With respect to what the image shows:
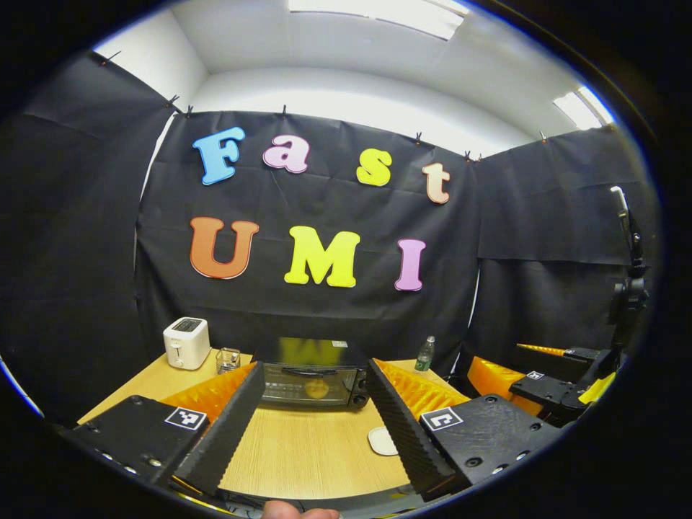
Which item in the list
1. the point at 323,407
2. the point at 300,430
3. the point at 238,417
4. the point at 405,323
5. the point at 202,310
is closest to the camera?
the point at 238,417

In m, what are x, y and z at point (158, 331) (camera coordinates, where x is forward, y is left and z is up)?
(0.725, 0.821, -0.366)

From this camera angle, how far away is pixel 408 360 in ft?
3.39

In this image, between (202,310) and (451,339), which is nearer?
(202,310)

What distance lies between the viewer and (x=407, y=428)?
0.07 metres

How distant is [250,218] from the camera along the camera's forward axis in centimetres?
89.7

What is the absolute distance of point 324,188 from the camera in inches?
39.16

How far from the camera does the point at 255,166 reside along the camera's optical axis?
0.90 meters

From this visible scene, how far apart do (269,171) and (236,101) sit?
1.842 feet

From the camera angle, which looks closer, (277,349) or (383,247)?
(277,349)

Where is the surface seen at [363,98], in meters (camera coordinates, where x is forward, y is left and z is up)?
(1.050, -0.137, 1.083)

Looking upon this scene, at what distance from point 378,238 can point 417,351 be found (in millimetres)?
666

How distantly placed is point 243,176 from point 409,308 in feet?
3.39

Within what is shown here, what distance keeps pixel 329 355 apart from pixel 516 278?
0.99 metres

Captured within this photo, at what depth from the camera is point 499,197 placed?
1.02 metres

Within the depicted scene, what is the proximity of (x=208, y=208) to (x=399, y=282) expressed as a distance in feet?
3.08

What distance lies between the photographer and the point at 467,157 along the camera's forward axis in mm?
1118

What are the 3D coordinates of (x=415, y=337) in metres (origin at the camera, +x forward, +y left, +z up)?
(1.047, -0.352, -0.434)

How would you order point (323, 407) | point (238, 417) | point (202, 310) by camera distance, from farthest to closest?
1. point (202, 310)
2. point (323, 407)
3. point (238, 417)

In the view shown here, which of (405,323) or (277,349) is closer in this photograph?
(277,349)

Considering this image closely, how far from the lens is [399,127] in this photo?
109.7 cm

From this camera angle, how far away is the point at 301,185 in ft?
3.16

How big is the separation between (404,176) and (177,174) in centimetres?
109.6
